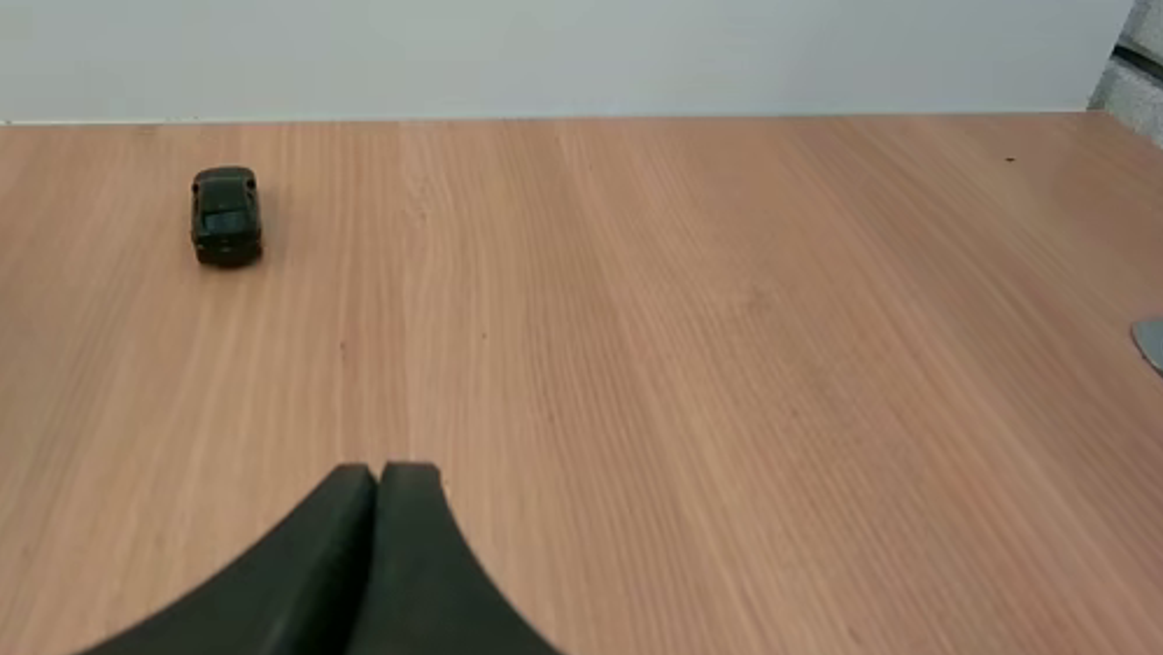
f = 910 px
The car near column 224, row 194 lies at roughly 15.1 inches from the camera.
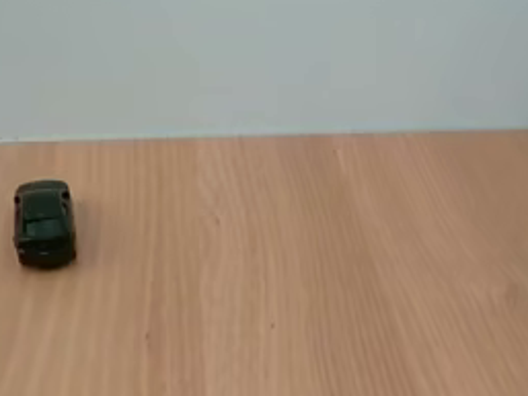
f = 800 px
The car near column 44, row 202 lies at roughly 15.2 inches from the camera.
